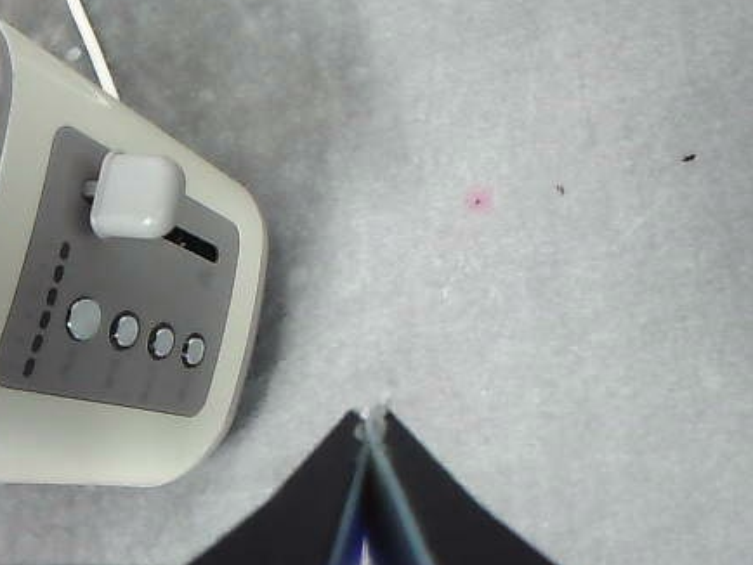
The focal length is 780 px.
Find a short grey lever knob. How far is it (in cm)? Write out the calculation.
Location: (137, 193)
Endpoints: (92, 195), (183, 195)
Size in pixels = 183 − 92 = 91 px
Actual size ≈ 2.8 cm
Distance = focal length × actual size / size in pixels = 780 × 2.8 / 91 = 24.0 cm
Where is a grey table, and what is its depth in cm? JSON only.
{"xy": [648, 208], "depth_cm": 32.4}
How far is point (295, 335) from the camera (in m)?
0.366
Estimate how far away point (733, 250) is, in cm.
30.8
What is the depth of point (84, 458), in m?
0.276
